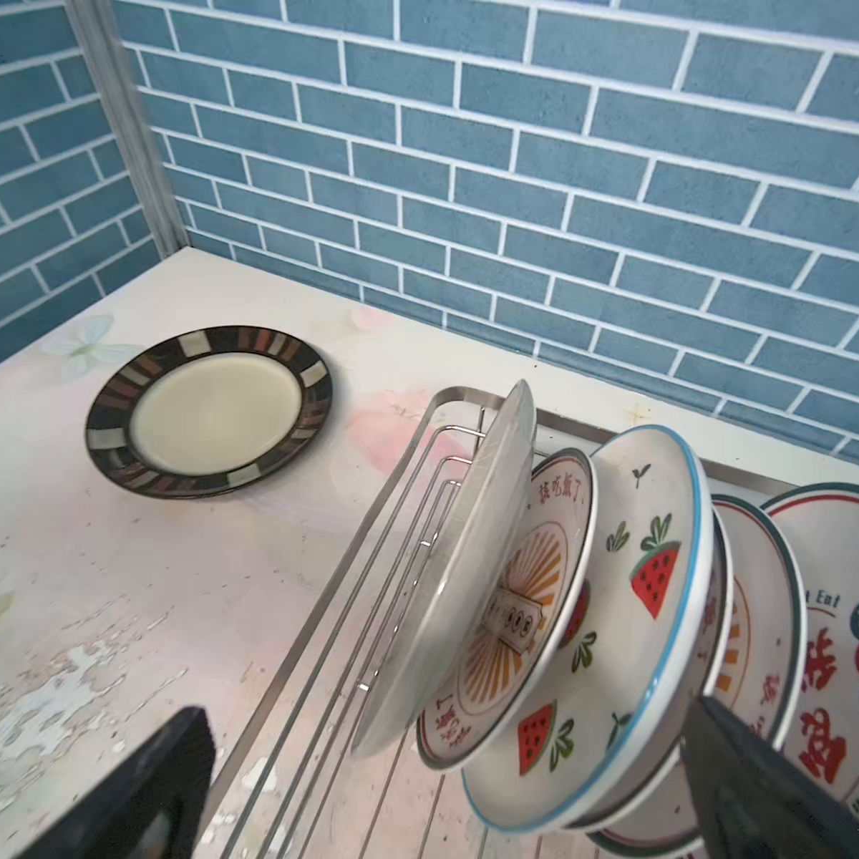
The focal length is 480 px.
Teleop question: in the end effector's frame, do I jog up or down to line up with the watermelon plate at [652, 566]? down
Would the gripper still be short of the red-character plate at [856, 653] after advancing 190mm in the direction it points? No.
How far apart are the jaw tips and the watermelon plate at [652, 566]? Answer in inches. 6.4
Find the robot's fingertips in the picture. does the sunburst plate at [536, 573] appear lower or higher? Higher.
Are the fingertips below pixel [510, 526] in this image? Yes.
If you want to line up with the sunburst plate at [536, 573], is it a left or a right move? right
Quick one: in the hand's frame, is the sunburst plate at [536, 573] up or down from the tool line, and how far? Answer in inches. 3.7 down
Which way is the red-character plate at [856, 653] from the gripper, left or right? right
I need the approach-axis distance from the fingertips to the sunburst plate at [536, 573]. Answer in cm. 15.2
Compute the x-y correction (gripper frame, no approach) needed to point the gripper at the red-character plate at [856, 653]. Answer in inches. 7.6 right, then 3.5 down
